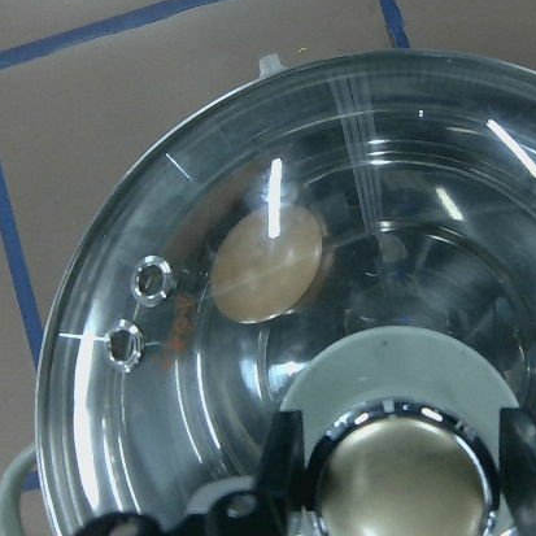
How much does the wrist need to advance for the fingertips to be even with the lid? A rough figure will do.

11cm along the approach axis.

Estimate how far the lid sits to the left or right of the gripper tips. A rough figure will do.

6cm to the left, more or less.

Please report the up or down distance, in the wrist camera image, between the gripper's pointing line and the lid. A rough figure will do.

Roughly 4cm up.

